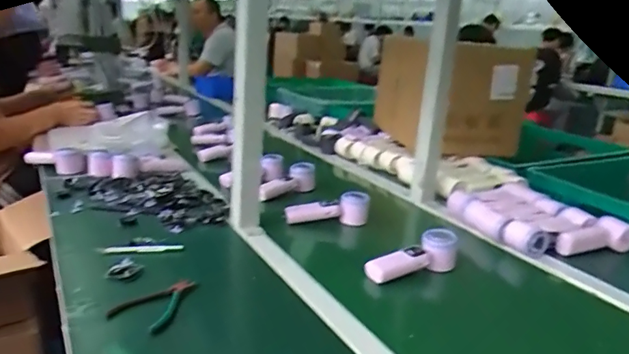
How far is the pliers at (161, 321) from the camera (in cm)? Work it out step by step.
Opposite edges: (106, 318), (197, 283)
True size across the line of sight ≈ 13.0 cm
Size in pixels = sqrt((197 - 106)^2 + (318 - 283)^2) = 97 px
Focal length ≈ 490 px
Depth = focal length * true size / size in pixels = 490 * 13.0 / 97 = 65.7 cm
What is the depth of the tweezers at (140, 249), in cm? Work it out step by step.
Opposite edges: (98, 250), (184, 248)
True size across the line of sight ≈ 14.3 cm
Size in pixels = sqrt((184 - 98)^2 + (250 - 248)^2) = 86 px
Depth = focal length * true size / size in pixels = 490 * 14.3 / 86 = 81.5 cm
